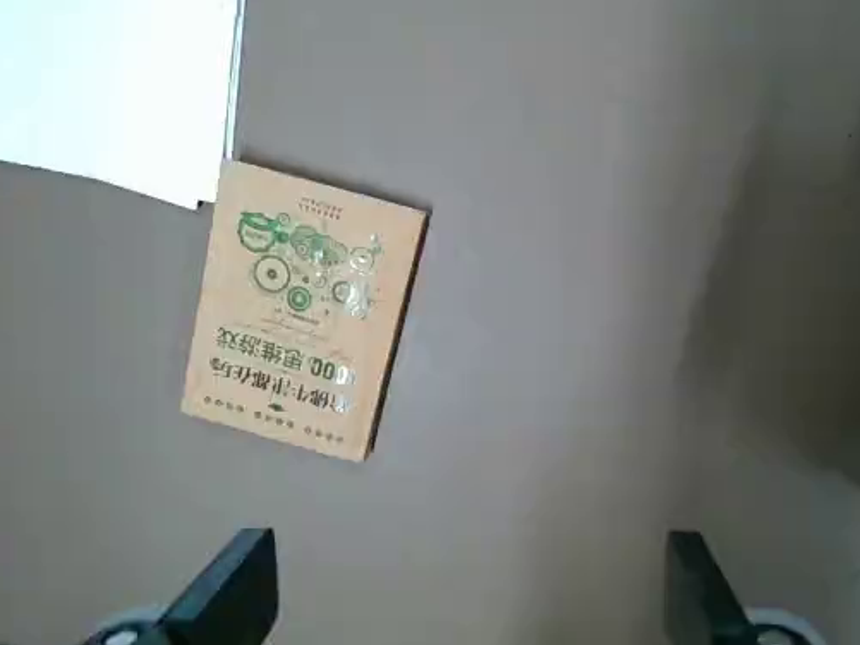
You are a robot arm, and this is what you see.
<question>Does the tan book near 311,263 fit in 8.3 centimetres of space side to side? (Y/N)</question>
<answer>N</answer>
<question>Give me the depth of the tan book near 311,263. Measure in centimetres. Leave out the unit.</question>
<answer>55.4</answer>
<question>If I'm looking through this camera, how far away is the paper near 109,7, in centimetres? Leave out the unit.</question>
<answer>53.4</answer>
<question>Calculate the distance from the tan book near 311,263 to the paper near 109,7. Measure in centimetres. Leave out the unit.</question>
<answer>26.1</answer>
